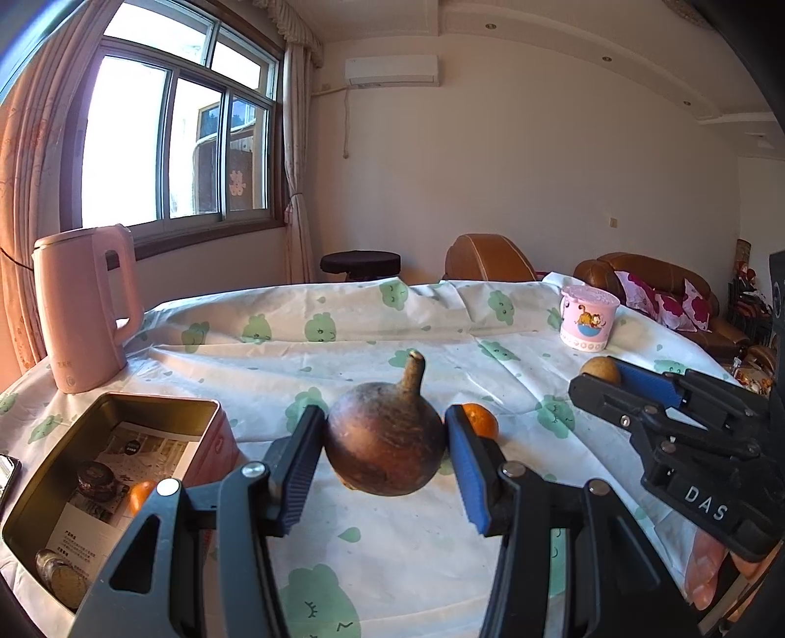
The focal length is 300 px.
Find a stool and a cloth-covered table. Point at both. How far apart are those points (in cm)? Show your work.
Stool: pixel (361, 263), depth ≈ 201.5 cm
Cloth-covered table: pixel (393, 545), depth ≈ 14.9 cm
Gap in the image plane ≈ 64.4 cm
Depth gap = 201.5 - 14.9 = 186.6 cm
Distance = √(gap in the image plane² + depth gap²) = √(64.4² + 186.6²) = 197.4 cm
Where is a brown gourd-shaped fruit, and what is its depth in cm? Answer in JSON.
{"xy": [385, 449], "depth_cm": 9.6}
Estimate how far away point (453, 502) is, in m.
0.179
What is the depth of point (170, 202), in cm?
109.6
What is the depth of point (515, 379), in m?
0.319
